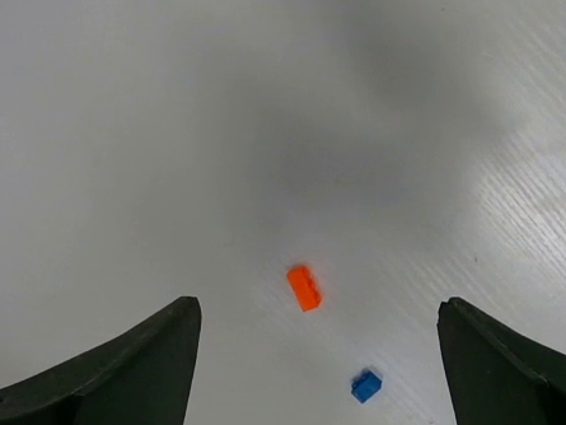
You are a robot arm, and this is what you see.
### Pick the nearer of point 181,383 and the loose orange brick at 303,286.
point 181,383

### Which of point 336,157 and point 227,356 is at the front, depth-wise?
point 336,157

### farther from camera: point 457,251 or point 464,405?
point 457,251

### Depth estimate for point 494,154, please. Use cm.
approx. 24.2 cm

